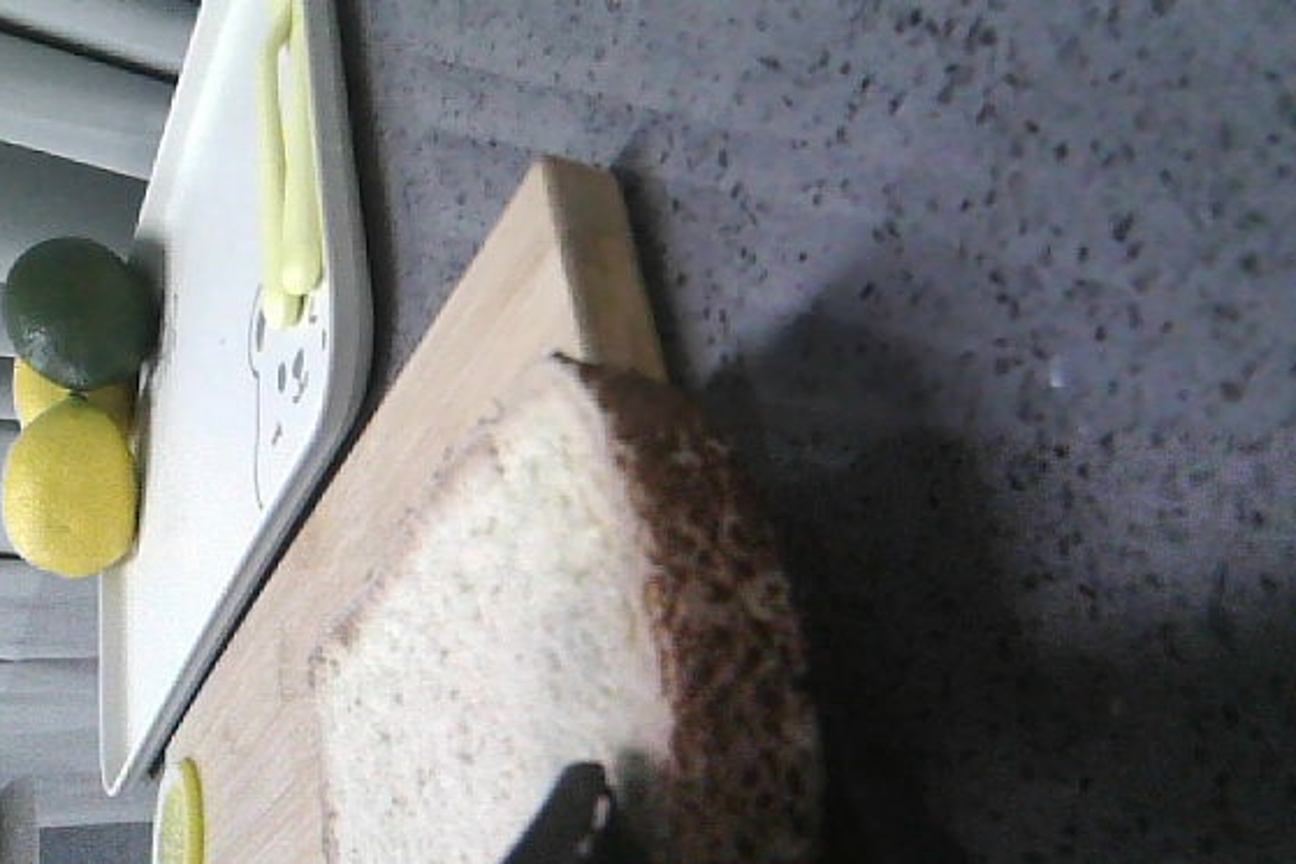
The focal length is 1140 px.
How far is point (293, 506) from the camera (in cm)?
35.0
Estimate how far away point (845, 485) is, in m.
0.160
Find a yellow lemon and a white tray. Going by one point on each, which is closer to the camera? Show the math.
Yellow lemon: pixel (73, 473), depth ≈ 55.7 cm
White tray: pixel (246, 406), depth ≈ 42.5 cm
Depths: 42.5 < 55.7
Answer: white tray
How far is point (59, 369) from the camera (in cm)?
55.3
